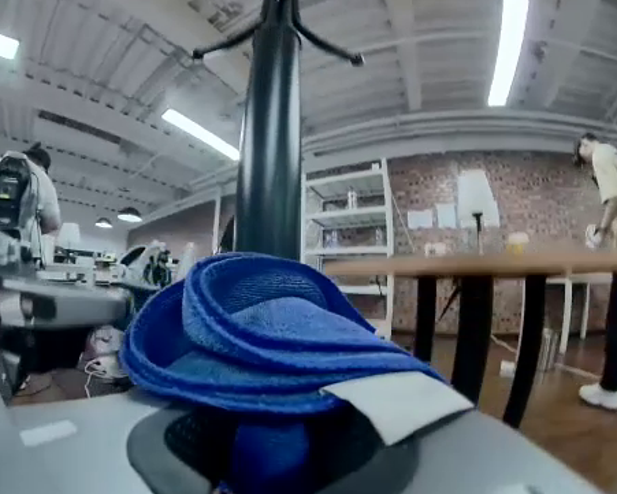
Operator: From the viewpoint of this shot, is the point at [449, 193] under 1 m away? Write 1 for yes and 0 for no.
Robot: 0
Operator: If you measured straight from the point at [330, 204] to the point at [401, 326] with a ruler, what would you get in m?
Robot: 1.78 m.
Operator: I want to know how far the point at [330, 204] is from the camera. I need it in m.
Robot: 2.85 m.
Operator: please estimate depth for the point at [411, 308]
I need it in m.
Robot: 2.19 m.
Operator: Give me the range from the camera to the point at [391, 152]. I need it in m.
Robot: 2.56 m.
